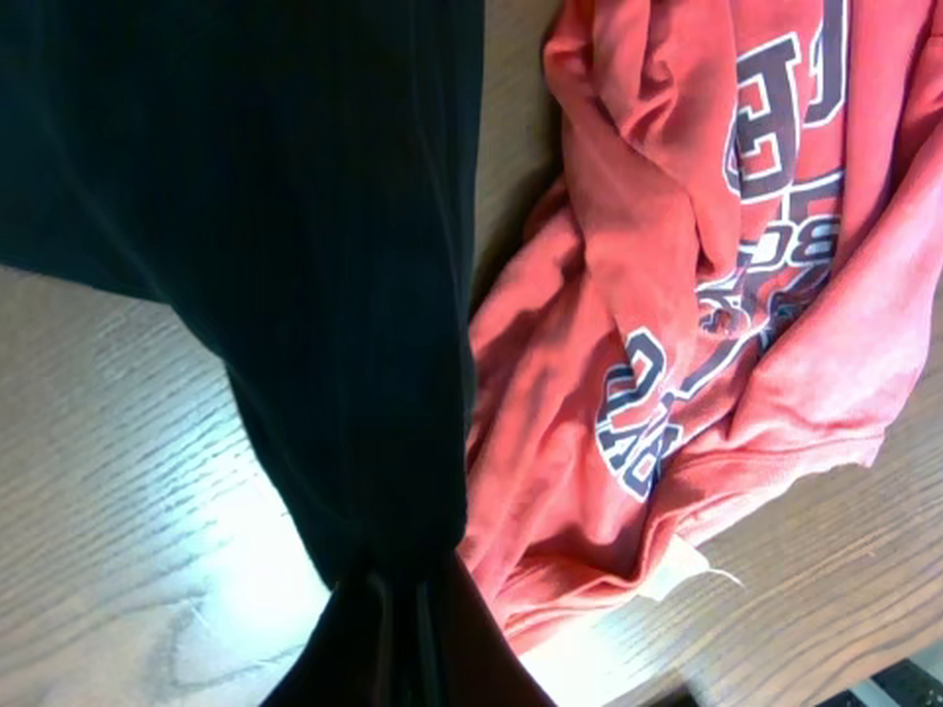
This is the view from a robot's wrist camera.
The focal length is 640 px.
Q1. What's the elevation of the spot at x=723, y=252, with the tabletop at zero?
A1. Relative to the tabletop, the height of the spot at x=723, y=252 is 41 millimeters.

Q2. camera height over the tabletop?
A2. The lens's height over the tabletop is 251 millimeters.

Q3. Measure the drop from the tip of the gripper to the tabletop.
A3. The fingertips are 173 millimeters off the tabletop.

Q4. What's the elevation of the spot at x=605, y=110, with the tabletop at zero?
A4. The spot at x=605, y=110 is 23 millimeters above the tabletop.

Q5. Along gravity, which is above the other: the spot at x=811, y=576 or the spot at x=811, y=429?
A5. Of the spot at x=811, y=576 and the spot at x=811, y=429, the spot at x=811, y=429 is higher.

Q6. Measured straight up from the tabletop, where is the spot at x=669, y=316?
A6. Relative to the tabletop, the height of the spot at x=669, y=316 is 45 millimeters.

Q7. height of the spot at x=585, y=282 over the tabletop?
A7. Measured up from the tabletop, the spot at x=585, y=282 is at 32 millimeters.

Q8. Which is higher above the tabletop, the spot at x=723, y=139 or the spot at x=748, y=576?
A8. The one that's higher is the spot at x=723, y=139.

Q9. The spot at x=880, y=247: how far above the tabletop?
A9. Measured up from the tabletop, the spot at x=880, y=247 is at 30 millimeters.

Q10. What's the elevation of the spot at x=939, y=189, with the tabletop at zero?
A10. Measured up from the tabletop, the spot at x=939, y=189 is at 36 millimeters.

